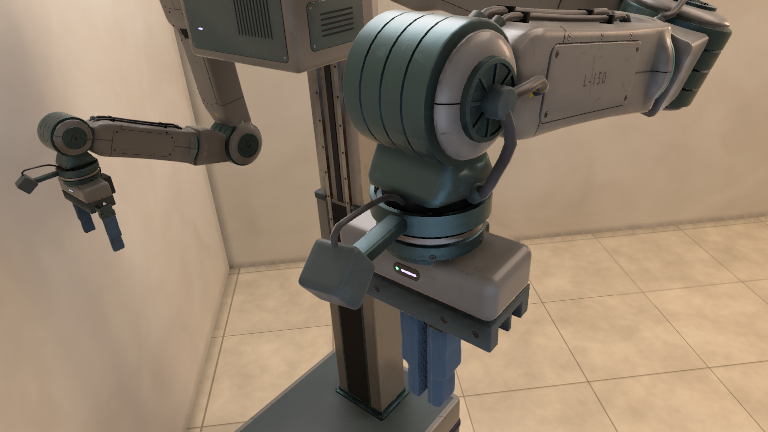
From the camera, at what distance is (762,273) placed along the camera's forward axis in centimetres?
237.2

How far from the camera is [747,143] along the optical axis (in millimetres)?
2571

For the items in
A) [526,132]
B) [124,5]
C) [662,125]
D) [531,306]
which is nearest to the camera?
[526,132]

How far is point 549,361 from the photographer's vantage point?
6.472 ft

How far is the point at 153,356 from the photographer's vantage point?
156.0 centimetres

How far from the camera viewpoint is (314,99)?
1.12 metres

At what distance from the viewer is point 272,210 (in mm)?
2483

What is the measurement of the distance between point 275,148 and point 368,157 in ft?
4.27

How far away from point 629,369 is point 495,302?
191.2 cm

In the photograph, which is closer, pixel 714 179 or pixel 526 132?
pixel 526 132

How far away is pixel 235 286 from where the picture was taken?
8.148 ft

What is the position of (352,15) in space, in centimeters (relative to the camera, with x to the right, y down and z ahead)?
(-5.1, -32.7, 86.3)

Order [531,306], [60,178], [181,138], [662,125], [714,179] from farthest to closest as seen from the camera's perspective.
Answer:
[714,179]
[662,125]
[531,306]
[181,138]
[60,178]

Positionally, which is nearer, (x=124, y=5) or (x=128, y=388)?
(x=128, y=388)

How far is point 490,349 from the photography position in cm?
29.0

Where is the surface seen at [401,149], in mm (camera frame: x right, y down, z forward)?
(9, -34, 270)

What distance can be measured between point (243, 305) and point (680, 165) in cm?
218.9

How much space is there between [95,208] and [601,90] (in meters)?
0.90

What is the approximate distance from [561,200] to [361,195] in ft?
5.70

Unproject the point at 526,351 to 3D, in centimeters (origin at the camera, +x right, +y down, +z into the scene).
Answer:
(54.5, 51.8, 202.3)

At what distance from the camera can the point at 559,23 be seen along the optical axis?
1.143ft

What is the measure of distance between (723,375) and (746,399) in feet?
0.36

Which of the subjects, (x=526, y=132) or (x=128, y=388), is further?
(x=128, y=388)
